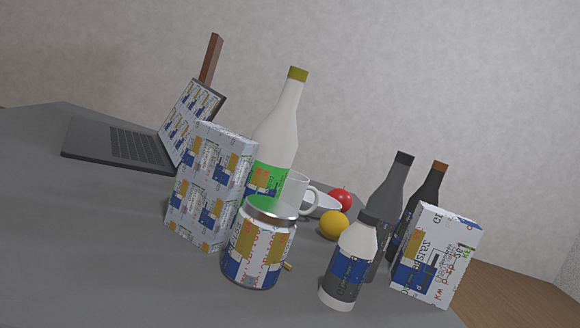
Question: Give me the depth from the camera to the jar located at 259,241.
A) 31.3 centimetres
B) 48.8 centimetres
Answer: B

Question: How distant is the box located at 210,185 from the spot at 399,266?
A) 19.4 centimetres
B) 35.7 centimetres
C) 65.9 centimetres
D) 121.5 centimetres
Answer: B

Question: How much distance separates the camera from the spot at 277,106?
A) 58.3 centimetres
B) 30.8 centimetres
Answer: A

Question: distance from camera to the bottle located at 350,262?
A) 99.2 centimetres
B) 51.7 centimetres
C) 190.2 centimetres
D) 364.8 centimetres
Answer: B

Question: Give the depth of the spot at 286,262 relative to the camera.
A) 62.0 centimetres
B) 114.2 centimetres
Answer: A

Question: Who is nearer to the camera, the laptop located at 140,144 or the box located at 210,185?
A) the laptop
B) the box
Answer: B

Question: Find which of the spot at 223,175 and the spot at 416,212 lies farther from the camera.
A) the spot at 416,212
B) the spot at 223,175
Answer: A

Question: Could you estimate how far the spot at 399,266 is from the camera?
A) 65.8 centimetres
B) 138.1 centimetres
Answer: A

